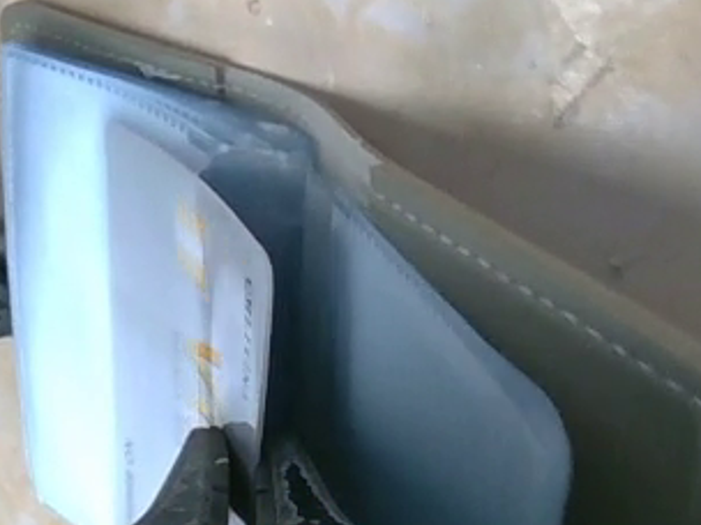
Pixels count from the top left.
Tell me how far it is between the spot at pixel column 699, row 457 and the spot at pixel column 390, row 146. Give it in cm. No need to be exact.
Approximately 5 cm.
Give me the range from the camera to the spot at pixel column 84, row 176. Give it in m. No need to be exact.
0.17 m from the camera.
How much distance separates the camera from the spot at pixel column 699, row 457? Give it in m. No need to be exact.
0.11 m, roughly.
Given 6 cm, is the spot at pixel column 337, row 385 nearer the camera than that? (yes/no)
no
